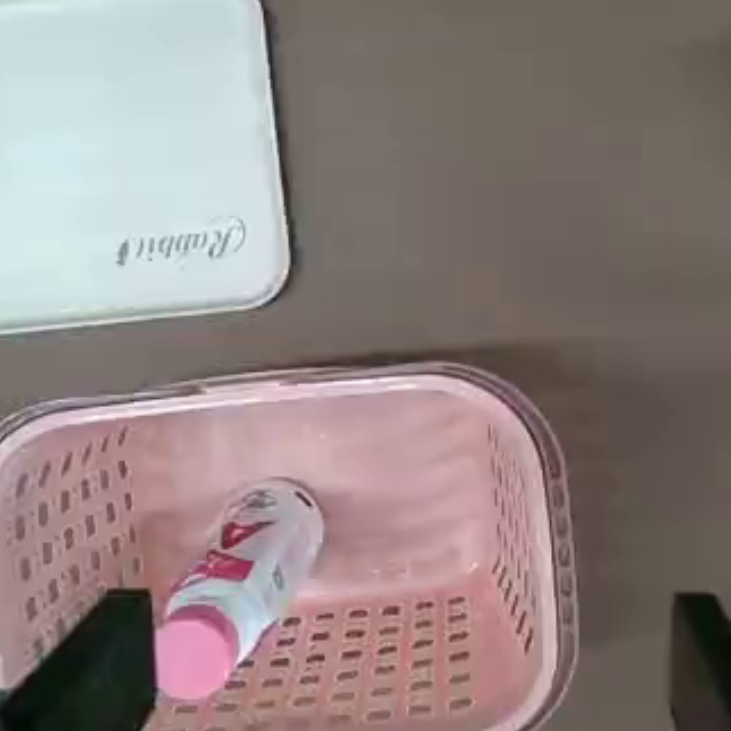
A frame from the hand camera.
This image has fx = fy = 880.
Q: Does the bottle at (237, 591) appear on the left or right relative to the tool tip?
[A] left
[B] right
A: [A] left
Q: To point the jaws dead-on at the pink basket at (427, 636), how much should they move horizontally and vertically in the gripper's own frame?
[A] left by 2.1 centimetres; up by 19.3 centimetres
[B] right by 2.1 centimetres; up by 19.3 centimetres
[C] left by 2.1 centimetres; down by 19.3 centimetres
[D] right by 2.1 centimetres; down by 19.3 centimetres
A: [C] left by 2.1 centimetres; down by 19.3 centimetres
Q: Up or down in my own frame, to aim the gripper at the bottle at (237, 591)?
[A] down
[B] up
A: [A] down
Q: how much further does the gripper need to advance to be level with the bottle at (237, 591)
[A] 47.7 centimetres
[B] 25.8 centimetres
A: [B] 25.8 centimetres
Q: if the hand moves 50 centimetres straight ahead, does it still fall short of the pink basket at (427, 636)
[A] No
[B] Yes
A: [A] No
